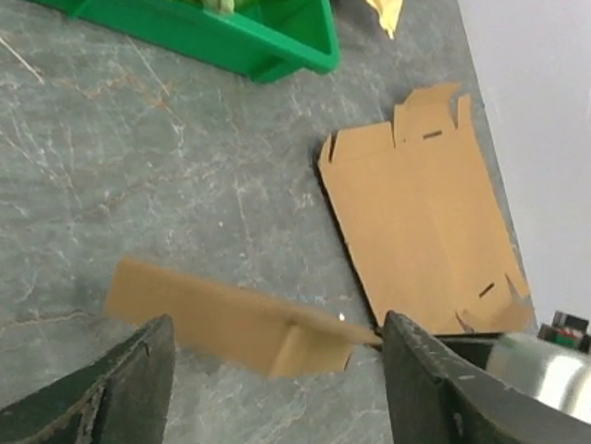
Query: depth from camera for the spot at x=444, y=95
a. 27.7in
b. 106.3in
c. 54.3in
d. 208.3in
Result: a
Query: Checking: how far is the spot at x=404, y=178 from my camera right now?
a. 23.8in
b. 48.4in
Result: a
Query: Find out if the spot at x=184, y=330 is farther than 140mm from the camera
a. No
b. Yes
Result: b
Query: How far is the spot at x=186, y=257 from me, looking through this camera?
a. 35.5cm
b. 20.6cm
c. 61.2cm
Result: a
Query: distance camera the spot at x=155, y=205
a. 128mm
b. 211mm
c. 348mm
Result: c
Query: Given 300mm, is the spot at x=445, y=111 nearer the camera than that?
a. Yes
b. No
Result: b
